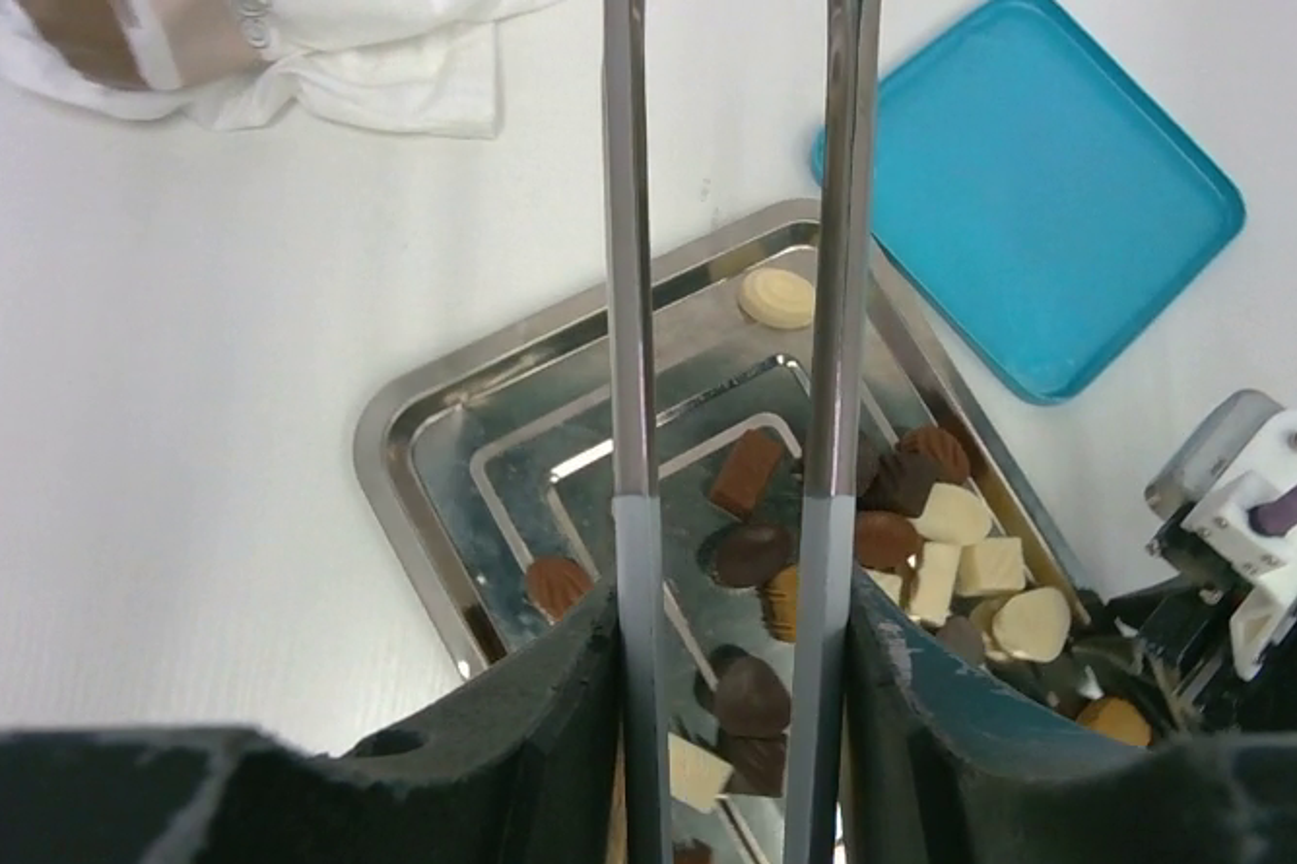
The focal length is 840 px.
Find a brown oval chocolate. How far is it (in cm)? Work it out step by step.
Location: (931, 441)
Edges: (912, 431), (970, 473)
Apparent size = sqrt((970 - 912)^2 + (473 - 431)^2) = 72 px
Physical size ≈ 3.3 cm
Distance from the camera = focal length * physical size / apparent size = 840 * 3.3 / 72 = 38.5 cm
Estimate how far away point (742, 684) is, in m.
0.344
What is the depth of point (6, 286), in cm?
34.5
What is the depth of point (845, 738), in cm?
11.2
